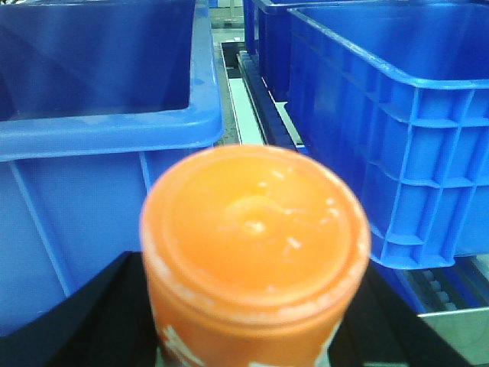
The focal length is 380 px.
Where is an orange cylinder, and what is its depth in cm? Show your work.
Pixel: (255, 236)
Edges: (143, 256), (368, 256)
Apparent span = 368 - 143 = 225 px
Physical span ≈ 4.4 cm
Distance = focal length * physical span / apparent span = 380 * 4.4 / 225 = 7.4 cm
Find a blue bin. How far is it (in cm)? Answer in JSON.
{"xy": [387, 106], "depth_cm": 27.4}
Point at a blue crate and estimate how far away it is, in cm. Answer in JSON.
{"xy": [79, 173], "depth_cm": 20.5}
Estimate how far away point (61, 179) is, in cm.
20.6
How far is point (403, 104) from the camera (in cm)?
26.0
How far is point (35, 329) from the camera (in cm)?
7.9
